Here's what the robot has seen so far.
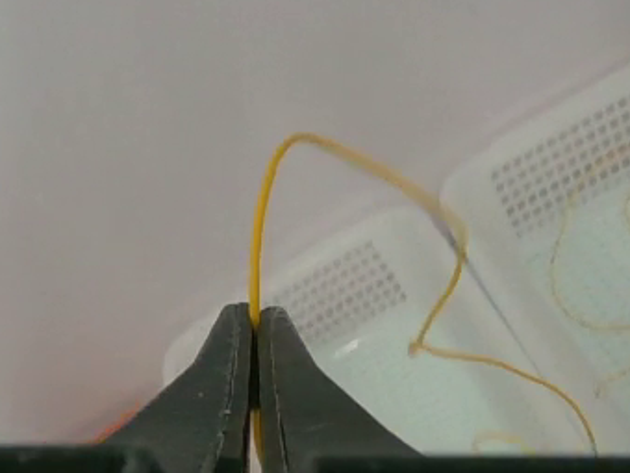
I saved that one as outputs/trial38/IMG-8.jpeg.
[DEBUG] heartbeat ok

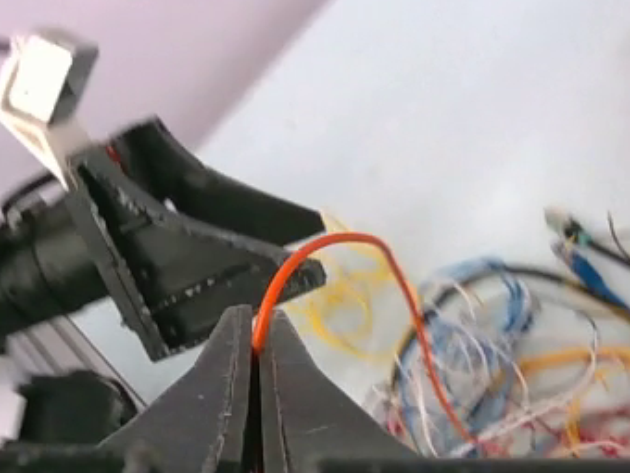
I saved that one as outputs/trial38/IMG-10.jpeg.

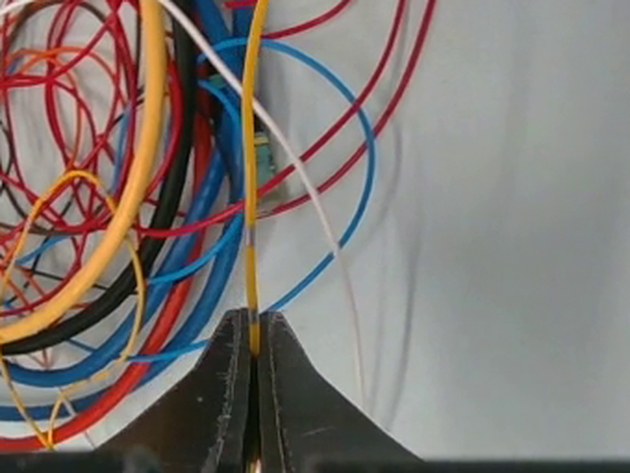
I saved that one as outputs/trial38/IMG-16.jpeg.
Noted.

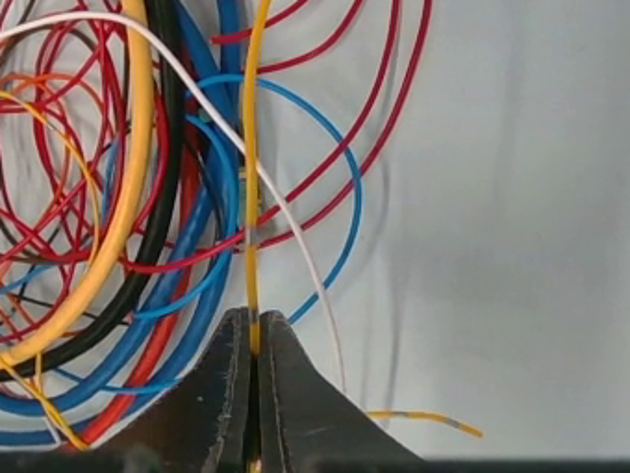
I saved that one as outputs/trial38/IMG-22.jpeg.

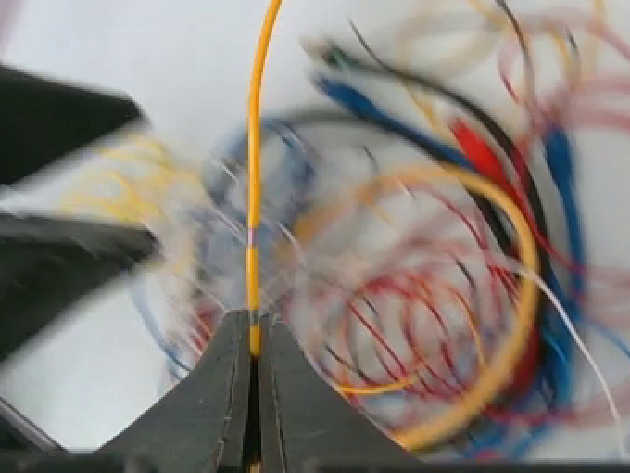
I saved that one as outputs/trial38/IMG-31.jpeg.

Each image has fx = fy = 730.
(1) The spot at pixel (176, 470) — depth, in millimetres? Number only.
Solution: 69
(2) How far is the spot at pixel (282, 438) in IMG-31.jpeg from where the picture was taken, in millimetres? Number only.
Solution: 81
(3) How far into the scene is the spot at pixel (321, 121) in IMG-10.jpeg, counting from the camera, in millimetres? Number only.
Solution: 794
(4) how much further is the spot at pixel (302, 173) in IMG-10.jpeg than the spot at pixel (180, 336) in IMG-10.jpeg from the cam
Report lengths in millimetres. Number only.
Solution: 432
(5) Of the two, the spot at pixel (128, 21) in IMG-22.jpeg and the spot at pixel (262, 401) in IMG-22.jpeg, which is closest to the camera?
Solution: spot at pixel (262, 401) in IMG-22.jpeg
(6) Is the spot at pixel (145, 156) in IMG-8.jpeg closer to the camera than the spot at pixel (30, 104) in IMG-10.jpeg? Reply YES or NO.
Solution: NO
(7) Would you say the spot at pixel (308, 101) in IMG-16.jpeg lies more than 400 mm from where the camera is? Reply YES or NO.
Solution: NO
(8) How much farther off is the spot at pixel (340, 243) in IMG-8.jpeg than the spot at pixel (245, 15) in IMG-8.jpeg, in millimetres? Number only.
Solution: 148
